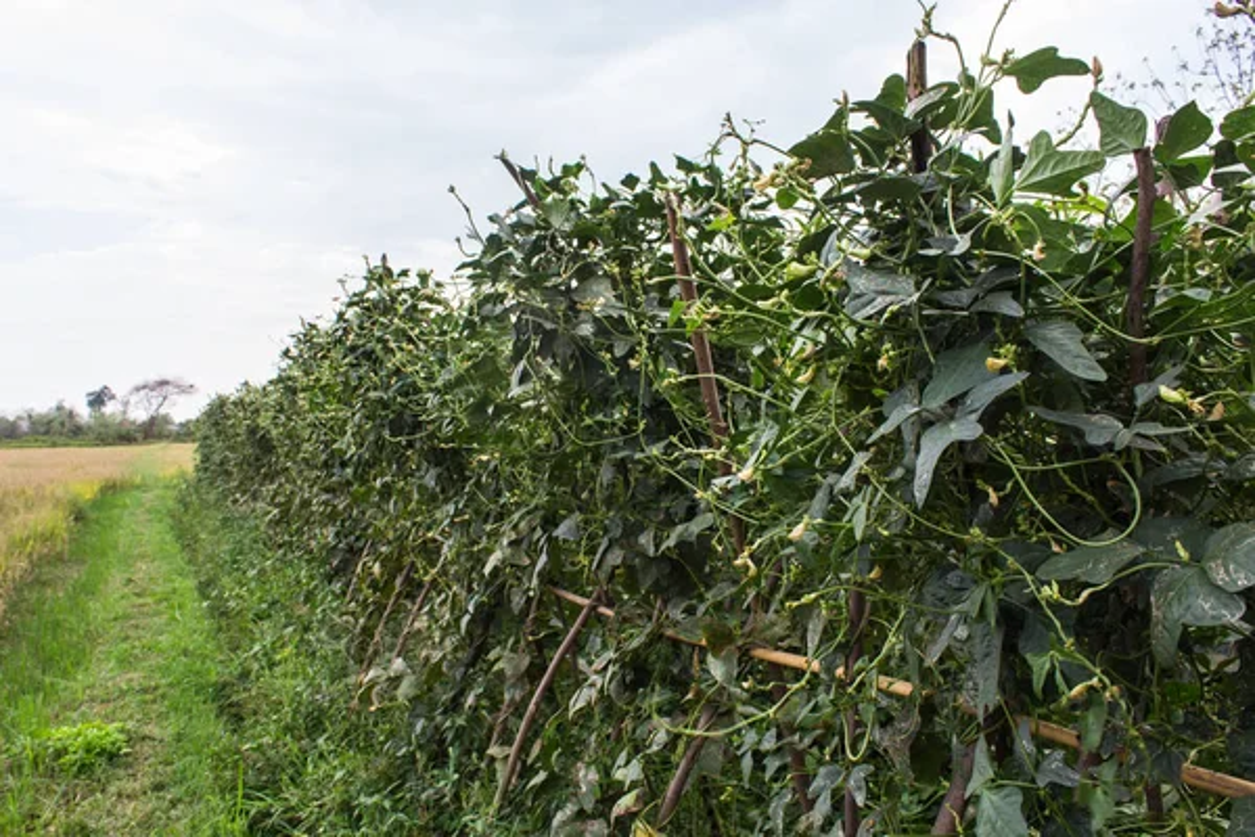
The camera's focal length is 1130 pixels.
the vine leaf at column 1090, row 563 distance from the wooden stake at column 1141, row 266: 0.36 meters
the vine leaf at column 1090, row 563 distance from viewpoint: 1.31 meters
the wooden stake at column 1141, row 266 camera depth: 1.34 meters
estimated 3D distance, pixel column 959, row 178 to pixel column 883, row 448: 0.39 meters
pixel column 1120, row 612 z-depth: 1.42 meters
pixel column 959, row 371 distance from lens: 1.42 meters
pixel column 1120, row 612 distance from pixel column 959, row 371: 0.36 meters
